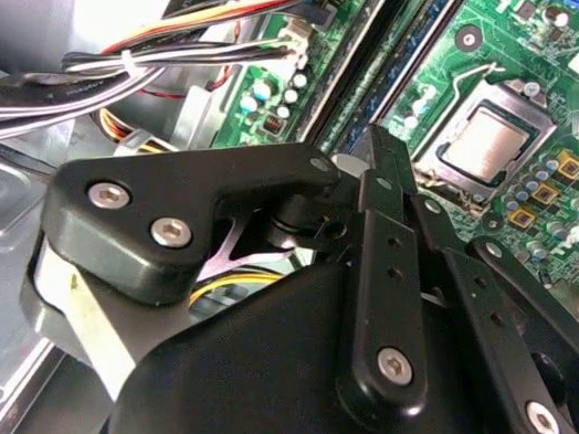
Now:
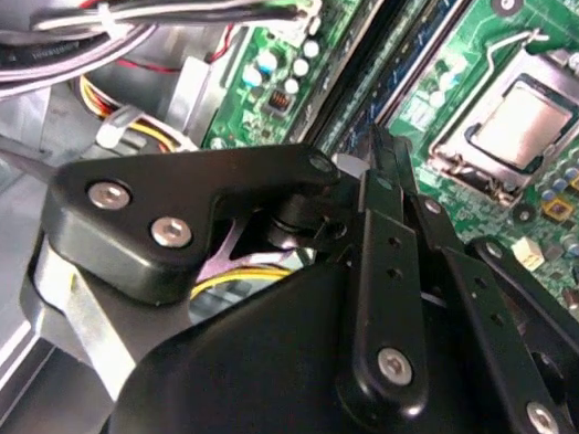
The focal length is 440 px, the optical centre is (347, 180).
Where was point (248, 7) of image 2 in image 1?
[245, 49]
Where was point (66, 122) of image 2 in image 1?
[85, 143]
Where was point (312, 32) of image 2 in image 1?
[300, 67]
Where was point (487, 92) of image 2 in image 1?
[454, 115]
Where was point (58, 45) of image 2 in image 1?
[86, 84]
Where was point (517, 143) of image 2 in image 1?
[482, 159]
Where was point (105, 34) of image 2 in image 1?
[125, 74]
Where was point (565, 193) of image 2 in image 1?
[528, 204]
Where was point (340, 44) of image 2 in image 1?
[325, 76]
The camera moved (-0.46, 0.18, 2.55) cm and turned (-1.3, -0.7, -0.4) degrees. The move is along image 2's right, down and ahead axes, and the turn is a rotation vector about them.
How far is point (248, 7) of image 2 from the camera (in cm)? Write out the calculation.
In image 1: (245, 49)
Lens distortion: small
With the camera's turn undone = (245, 49) rotated by (1.3, 0.7, 0.4) degrees = (251, 38)
Parallax in y = 38 - 7 = 31 px
Pixels from centre = 38 - 180 = -142 px
Depth = (focal length × move down - pixels from centre × move ahead) / parallax = (440 × 0.18 - (-142) × 2.55) / 31 = (79.2 - (-362.1)) / 31 = 441.3 / 31 = 14.2 cm
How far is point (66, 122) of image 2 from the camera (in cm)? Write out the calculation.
In image 1: (85, 143)
Lens distortion: small
With the camera's turn undone = (85, 143) rotated by (1.3, 0.7, 0.4) degrees = (92, 131)
Parallax in x = 92 - 66 = 26 px
Pixels from centre = 92 - 347 = -255 px
Depth = (focal length × move right - pixels from centre × move ahead) / parallax = (440 × (-0.46) - (-255) × 2.55) / 26 = (-202.4 - (-650.25)) / 26 = 447.85 / 26 = 17.2 cm
